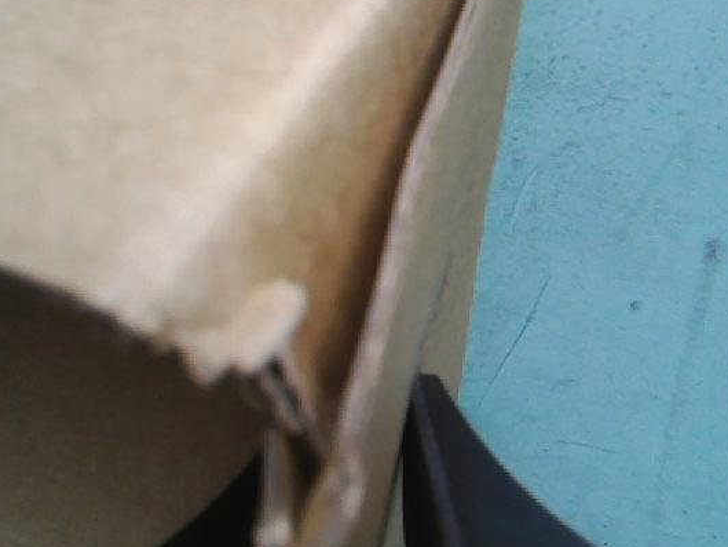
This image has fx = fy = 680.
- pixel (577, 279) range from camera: 255 millimetres
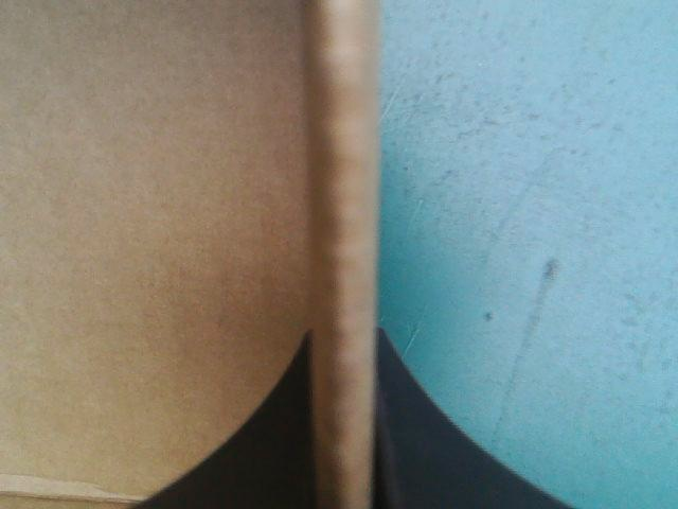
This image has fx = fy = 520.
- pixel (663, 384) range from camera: 255 millimetres
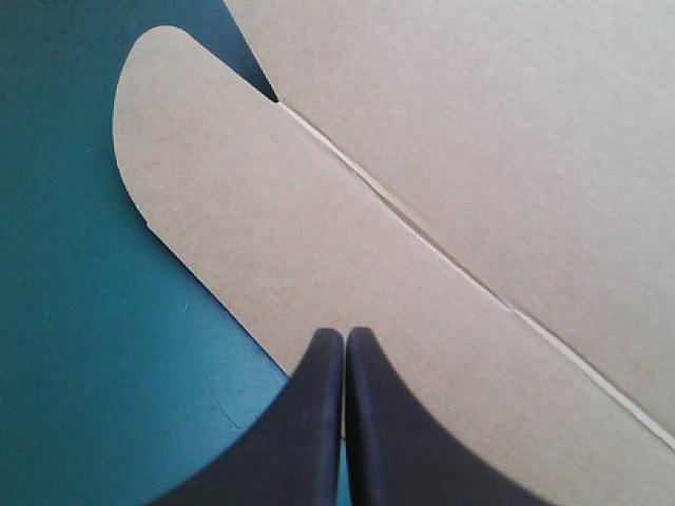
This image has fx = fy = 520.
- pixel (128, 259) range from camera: 289 millimetres
